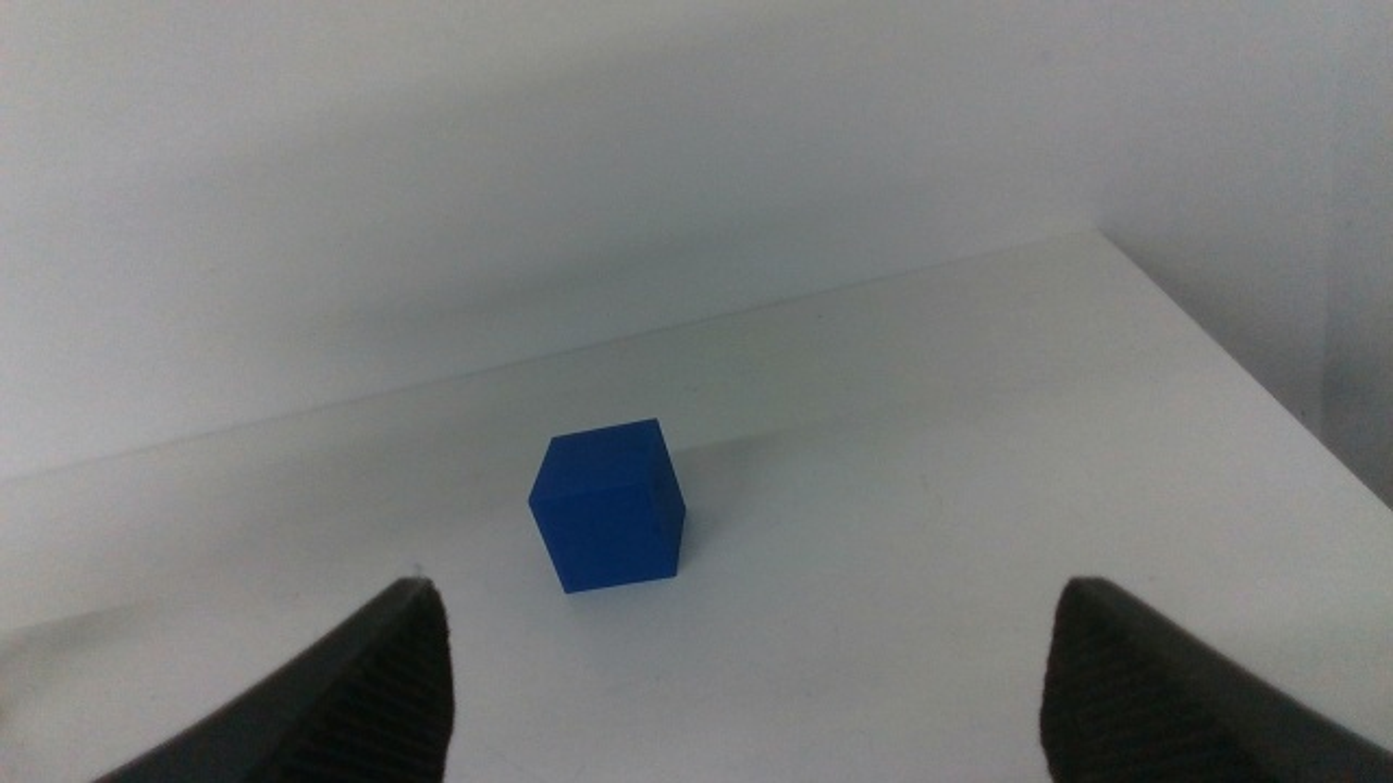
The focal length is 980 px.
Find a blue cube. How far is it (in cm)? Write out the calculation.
Pixel: (608, 505)
Opposite edges: (593, 431), (622, 583)
Apparent size = sqrt((622 - 593)^2 + (583 - 431)^2) = 155 px
True size ≈ 6.7 cm
Distance from the camera = focal length * true size / apparent size = 980 * 6.7 / 155 = 42.4 cm
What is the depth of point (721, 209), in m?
0.620
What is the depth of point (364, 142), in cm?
60.1
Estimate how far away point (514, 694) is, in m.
0.384
